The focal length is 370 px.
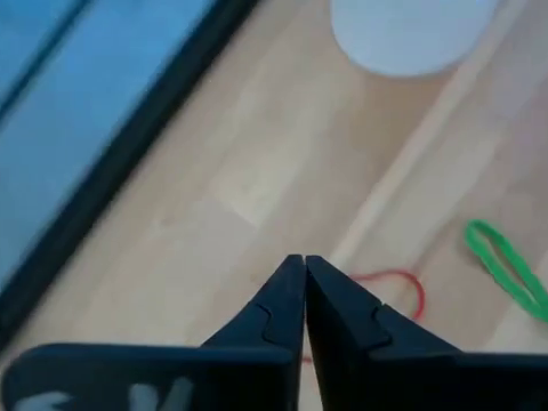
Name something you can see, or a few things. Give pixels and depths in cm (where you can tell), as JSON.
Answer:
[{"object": "white pot", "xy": [411, 32], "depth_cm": 24.6}, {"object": "green band", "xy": [510, 277]}, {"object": "red band", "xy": [402, 292]}]

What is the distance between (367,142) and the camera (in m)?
0.238

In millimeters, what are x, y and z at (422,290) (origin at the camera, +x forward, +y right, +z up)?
(211, 84, -48)

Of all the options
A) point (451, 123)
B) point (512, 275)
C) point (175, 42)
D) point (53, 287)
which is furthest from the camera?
point (175, 42)

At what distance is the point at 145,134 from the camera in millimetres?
259

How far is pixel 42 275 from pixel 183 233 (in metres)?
0.105

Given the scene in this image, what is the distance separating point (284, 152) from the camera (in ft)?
0.806

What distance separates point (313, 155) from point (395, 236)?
72mm

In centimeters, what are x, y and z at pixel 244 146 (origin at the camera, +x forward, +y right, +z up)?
(25.2, -2.0, 4.0)

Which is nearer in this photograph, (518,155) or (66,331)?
(518,155)

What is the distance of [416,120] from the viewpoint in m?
0.235

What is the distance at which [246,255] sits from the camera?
0.233m

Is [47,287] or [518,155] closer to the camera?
[518,155]

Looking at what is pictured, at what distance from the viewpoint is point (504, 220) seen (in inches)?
8.35

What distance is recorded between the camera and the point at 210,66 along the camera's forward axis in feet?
0.890

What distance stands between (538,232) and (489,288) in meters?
0.041

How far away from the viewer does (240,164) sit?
0.249m

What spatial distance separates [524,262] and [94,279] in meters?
0.264
